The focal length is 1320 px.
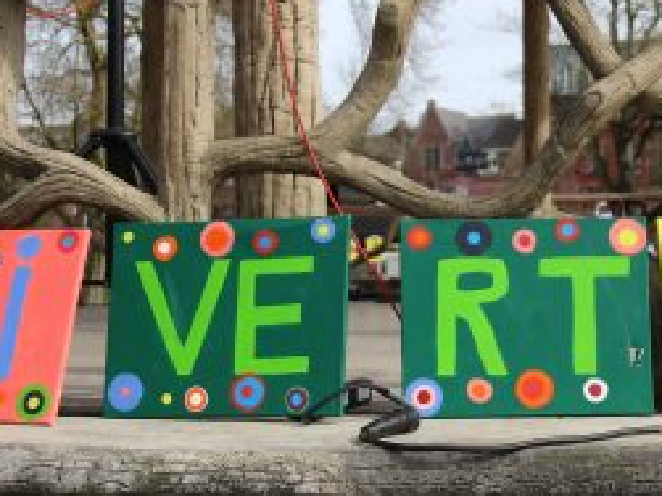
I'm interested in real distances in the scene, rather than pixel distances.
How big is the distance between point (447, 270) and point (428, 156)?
7092 centimetres

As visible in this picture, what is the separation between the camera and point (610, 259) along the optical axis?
11.0 ft

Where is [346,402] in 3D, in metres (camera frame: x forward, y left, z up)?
(3.45, -0.04, -0.40)

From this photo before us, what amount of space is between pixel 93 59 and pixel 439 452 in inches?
693

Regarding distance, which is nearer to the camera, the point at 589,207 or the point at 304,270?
the point at 304,270

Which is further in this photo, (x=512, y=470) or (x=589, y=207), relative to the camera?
(x=589, y=207)

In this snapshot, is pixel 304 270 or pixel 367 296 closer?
pixel 304 270

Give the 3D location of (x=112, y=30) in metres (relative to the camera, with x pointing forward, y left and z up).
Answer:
(4.72, 0.76, 0.76)

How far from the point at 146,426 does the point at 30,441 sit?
352 mm

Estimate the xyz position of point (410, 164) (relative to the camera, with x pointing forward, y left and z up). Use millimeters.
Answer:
(50115, -3013, 3156)

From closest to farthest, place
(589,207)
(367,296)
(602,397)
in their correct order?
(602,397), (367,296), (589,207)

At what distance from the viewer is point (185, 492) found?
9.29 feet

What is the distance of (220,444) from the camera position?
2905 millimetres

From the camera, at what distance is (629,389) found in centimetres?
322

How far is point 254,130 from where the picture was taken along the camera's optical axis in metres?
4.06

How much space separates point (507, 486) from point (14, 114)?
1.90 m

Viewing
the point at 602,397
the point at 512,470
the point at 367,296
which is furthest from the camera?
the point at 367,296

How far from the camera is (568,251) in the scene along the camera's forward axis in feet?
11.1

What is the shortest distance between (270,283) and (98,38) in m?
17.6

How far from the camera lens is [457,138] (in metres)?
76.8

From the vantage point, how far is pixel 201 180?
12.0 ft

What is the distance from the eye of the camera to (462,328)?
10.9ft

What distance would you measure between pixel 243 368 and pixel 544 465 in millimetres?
928
